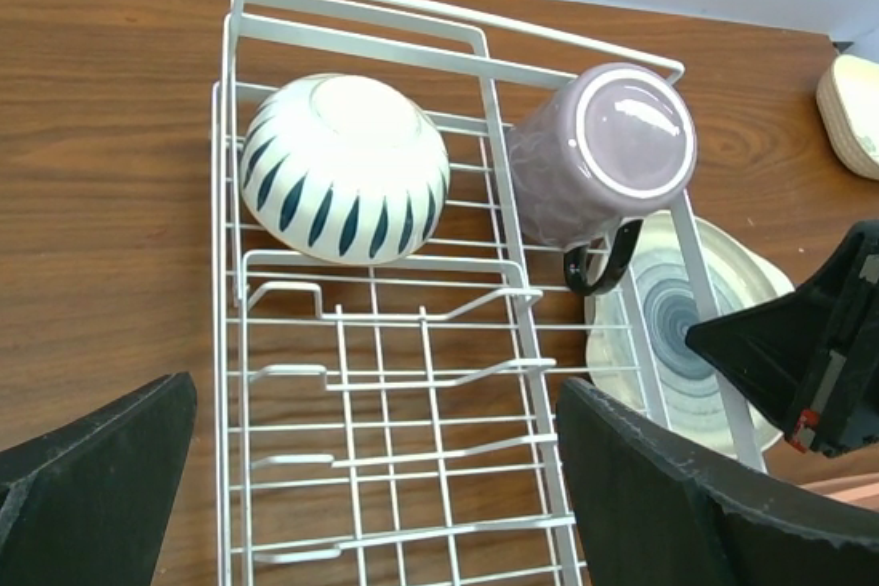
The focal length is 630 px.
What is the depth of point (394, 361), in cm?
37.7
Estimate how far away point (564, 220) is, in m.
0.342
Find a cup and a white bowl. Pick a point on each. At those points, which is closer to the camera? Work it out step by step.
Cup: pixel (601, 159), depth ≈ 31.8 cm
White bowl: pixel (345, 170), depth ≈ 28.4 cm
Compare the depths: 28.4 < 31.8
Answer: white bowl
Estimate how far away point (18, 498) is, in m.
0.081
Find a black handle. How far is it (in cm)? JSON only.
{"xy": [626, 236], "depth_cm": 34.8}
